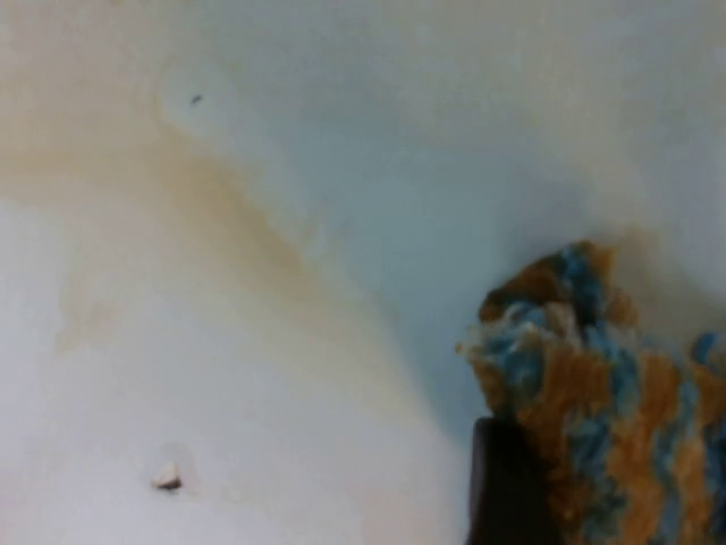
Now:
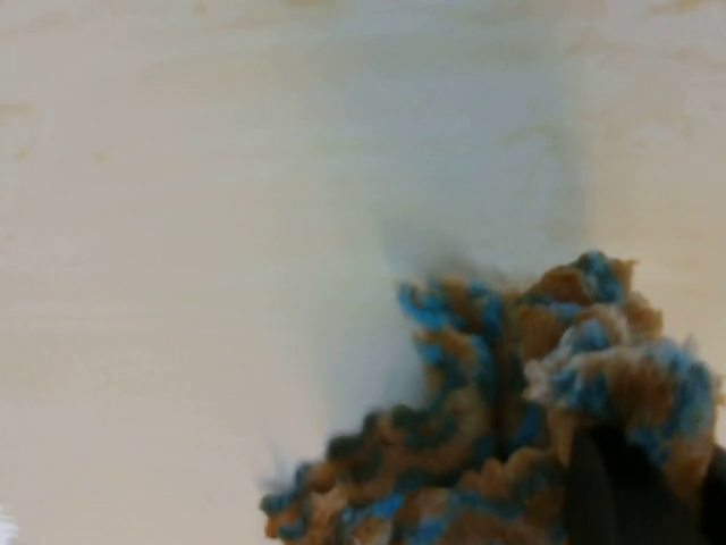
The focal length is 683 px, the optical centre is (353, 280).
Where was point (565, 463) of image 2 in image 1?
on the gripper
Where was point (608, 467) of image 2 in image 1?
on the gripper
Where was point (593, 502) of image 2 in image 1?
on the gripper
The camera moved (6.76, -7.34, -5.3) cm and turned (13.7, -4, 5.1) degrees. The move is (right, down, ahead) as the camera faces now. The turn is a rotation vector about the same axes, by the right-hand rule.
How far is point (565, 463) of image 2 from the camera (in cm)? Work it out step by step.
Match in image 1: it moves with the camera, so can't triangulate
Depth ≈ 11.7 cm
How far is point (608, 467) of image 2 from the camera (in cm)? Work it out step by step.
Match in image 1: it moves with the camera, so can't triangulate
Depth ≈ 9.5 cm
